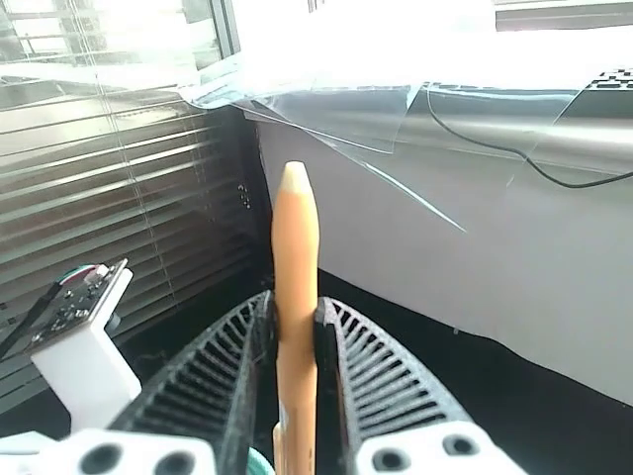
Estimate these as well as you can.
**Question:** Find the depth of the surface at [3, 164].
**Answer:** The surface at [3, 164] lies at roughly 22.4 in from the camera.

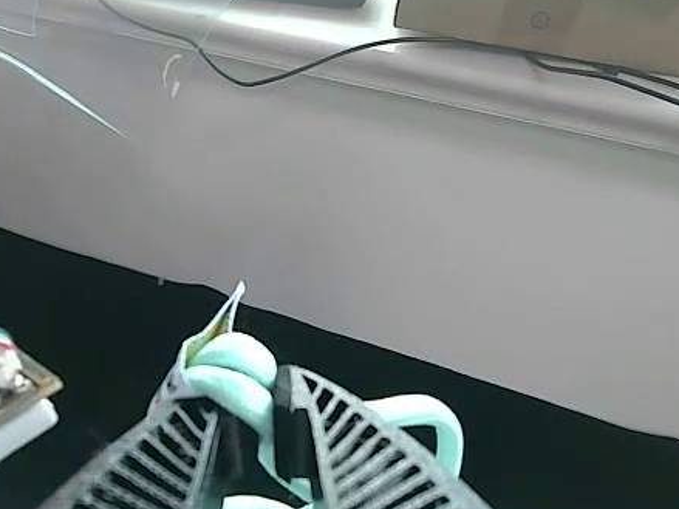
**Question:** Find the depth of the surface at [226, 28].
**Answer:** The surface at [226, 28] lies at roughly 18.8 in from the camera.

